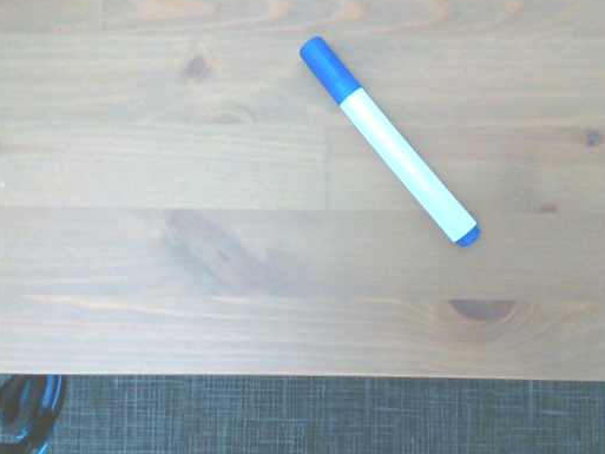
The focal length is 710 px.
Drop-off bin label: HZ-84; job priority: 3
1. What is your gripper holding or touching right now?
I don't see my gripper holding or touching anything in this view.
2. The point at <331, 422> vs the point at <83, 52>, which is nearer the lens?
the point at <83, 52>
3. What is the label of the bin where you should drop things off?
The drop-off bin label is HZ-84.
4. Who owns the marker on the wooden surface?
Can't tell from the photo.
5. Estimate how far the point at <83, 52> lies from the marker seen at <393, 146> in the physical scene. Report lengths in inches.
6.7 in
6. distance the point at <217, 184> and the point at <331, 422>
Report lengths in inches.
28.0 in
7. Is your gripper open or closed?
I can't tell, because my gripper's fingers aren't clearly visible in this view.
